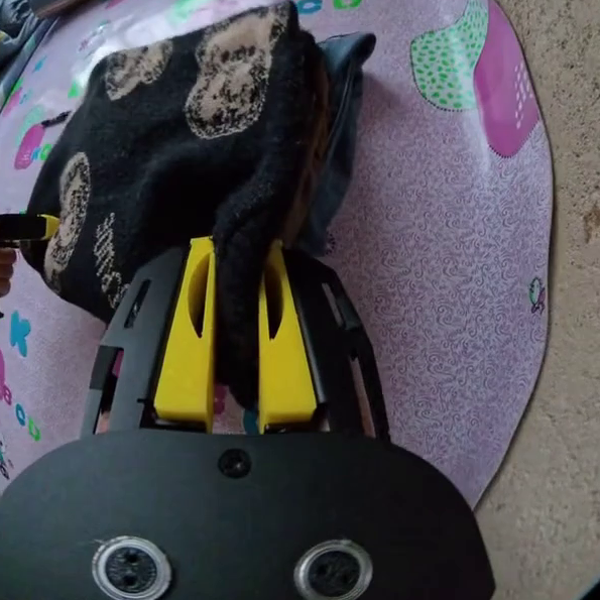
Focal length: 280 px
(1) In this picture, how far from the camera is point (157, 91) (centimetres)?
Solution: ~17.3 cm
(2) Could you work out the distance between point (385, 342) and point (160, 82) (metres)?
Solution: ~0.294 m
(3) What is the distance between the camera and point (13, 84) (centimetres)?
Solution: ~46.9 cm
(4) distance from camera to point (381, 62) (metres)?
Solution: ~0.247 m
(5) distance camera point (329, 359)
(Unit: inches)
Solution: ~3.1 in
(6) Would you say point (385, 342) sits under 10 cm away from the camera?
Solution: no
